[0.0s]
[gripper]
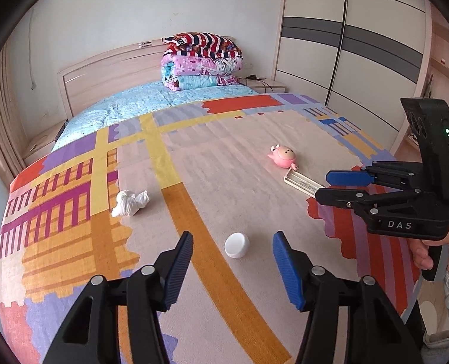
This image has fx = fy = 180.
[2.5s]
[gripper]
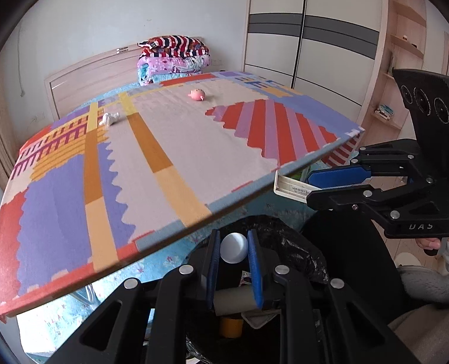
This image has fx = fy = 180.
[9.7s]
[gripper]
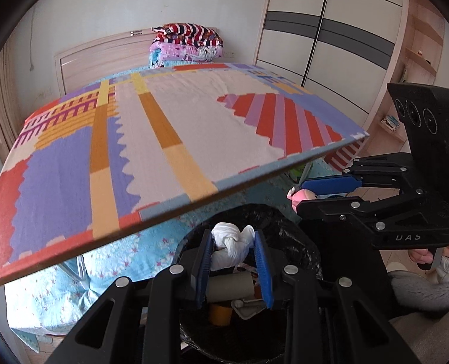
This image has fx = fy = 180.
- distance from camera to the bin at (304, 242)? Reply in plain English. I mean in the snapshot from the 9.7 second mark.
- The bin at (304, 242) sits 25.0 cm from the camera.
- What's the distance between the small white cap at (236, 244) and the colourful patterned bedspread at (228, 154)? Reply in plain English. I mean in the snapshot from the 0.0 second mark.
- The straight-line distance between the small white cap at (236, 244) and the colourful patterned bedspread at (228, 154) is 12.9 cm.
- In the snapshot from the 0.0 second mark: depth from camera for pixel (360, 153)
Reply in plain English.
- Seen from the camera, pixel (360, 153) lies at a depth of 26.7 cm.
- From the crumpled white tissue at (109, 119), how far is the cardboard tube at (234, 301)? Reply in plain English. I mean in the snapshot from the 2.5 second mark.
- As the crow flies, the crumpled white tissue at (109, 119) to the cardboard tube at (234, 301) is 41.4 cm.
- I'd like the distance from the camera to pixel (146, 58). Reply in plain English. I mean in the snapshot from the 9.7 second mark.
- By my estimate, pixel (146, 58) is 147.6 cm from the camera.
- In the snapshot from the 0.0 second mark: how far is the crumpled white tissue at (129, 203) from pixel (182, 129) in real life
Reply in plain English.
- The direct distance between pixel (182, 129) and the crumpled white tissue at (129, 203) works out to 16.1 cm.
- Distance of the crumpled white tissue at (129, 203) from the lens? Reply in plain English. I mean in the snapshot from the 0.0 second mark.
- From the lens, the crumpled white tissue at (129, 203) is about 15.0 cm away.
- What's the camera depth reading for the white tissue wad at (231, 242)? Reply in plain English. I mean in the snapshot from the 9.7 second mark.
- The white tissue wad at (231, 242) appears at a camera distance of 10.3 cm.
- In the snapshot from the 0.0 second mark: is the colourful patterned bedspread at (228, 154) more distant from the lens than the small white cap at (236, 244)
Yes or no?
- yes
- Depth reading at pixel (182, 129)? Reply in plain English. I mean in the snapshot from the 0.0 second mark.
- The estimated depth of pixel (182, 129) from the camera is 27.4 cm.
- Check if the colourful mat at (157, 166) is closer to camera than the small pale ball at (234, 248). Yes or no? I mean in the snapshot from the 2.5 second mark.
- no
